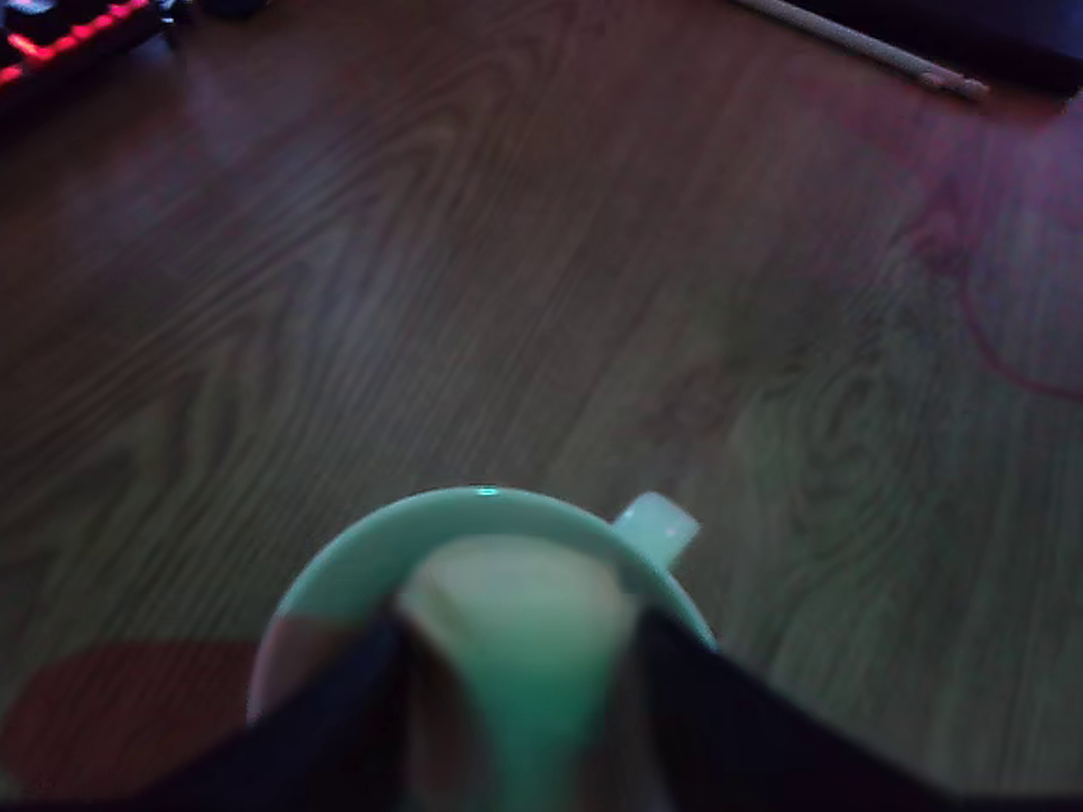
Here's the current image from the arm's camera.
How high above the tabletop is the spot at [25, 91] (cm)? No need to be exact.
2 cm

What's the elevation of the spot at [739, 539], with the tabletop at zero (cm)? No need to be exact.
0 cm

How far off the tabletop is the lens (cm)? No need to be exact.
22 cm

